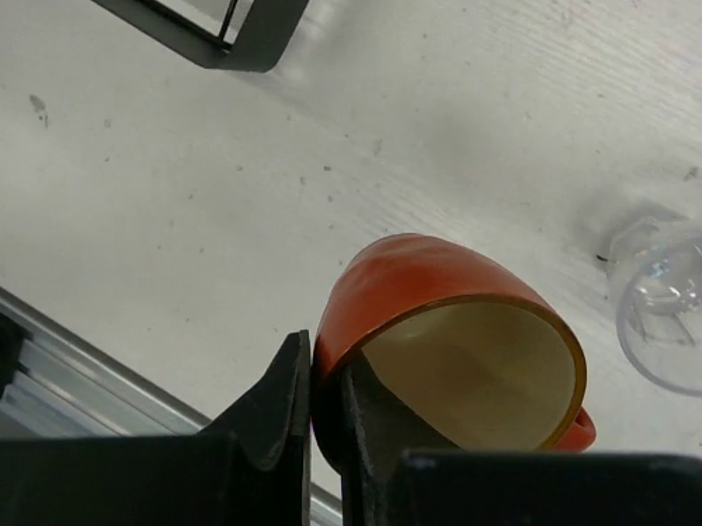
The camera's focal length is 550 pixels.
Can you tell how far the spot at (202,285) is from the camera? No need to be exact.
Along the camera's viewing axis, the spot at (202,285) is 33cm out.
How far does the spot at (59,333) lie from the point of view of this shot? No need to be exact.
The distance from the camera to the spot at (59,333) comes out to 37cm.
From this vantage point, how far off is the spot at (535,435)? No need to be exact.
The distance between the lens and the spot at (535,435) is 14cm.
